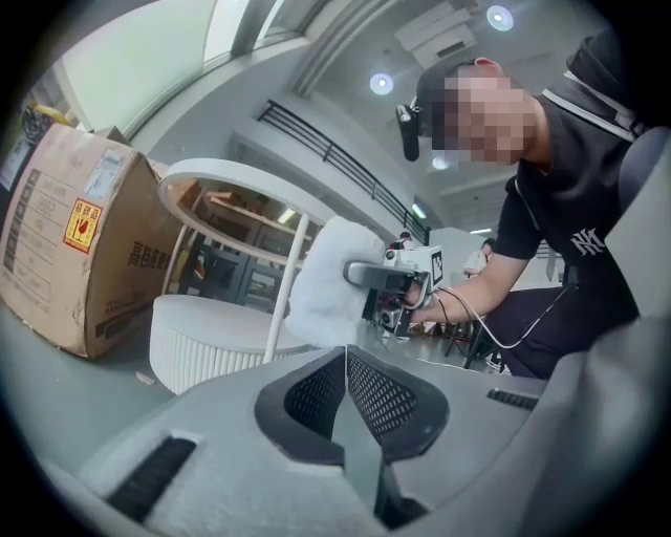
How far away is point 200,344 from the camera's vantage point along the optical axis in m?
0.196

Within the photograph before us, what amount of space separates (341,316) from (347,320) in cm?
1.1

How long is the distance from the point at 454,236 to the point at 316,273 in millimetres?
6143

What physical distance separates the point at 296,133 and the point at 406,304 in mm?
3951

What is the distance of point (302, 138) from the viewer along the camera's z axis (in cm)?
278.5

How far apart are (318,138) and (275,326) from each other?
4158mm

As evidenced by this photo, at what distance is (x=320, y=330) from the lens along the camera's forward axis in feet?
0.584

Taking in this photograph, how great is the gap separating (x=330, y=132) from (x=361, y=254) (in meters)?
4.533

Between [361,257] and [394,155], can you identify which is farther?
[394,155]

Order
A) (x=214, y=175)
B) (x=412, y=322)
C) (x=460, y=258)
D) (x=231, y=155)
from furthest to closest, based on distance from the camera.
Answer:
(x=460, y=258)
(x=231, y=155)
(x=412, y=322)
(x=214, y=175)

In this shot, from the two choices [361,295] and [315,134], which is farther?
[315,134]

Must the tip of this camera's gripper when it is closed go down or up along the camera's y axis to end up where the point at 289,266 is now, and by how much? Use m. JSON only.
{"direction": "up", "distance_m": 0.056}

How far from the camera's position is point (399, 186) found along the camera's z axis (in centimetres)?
476.7

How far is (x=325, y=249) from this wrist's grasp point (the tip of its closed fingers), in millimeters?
104

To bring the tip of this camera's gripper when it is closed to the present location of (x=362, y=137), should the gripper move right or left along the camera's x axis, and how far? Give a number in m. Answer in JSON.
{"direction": "right", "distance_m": 0.626}

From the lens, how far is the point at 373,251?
0.647 feet

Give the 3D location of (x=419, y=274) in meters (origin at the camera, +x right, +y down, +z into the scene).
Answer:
(0.122, 0.008, 0.227)

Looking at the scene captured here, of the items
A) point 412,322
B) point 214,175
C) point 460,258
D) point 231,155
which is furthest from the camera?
point 460,258

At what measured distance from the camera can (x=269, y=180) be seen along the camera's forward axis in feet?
0.614

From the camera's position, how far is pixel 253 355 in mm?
235

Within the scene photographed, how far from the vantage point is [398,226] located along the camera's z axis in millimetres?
4291

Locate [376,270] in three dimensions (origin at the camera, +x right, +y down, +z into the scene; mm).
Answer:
(44, 1, 187)

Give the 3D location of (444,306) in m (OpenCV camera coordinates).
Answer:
(0.208, 0.076, 0.281)

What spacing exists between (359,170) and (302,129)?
1694 mm

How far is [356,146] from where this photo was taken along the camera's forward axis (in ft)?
12.108

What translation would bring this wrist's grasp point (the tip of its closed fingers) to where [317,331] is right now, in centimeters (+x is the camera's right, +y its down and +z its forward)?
(-3.5, 2.0, 6.7)

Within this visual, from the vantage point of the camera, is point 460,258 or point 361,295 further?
point 460,258
